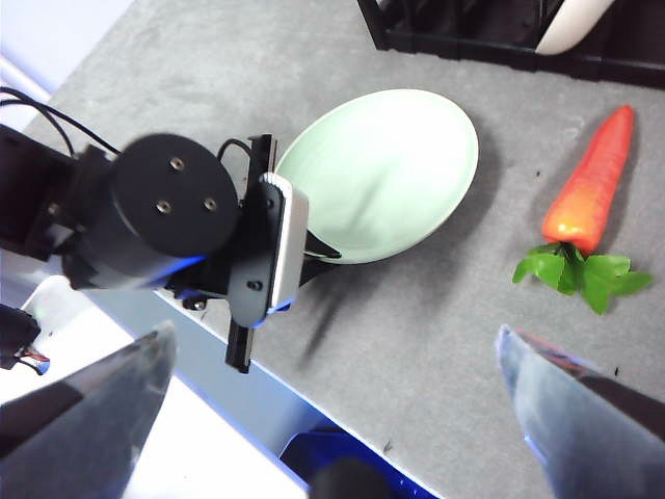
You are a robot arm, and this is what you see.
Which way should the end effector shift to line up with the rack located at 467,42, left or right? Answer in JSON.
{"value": "right"}
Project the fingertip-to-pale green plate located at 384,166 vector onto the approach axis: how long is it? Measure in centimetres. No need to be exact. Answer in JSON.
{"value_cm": 33}
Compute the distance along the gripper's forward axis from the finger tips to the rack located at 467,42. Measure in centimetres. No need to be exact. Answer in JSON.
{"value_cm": 38}
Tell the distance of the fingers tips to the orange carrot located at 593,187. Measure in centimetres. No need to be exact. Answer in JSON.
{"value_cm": 27}
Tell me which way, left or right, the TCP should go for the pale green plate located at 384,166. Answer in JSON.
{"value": "right"}
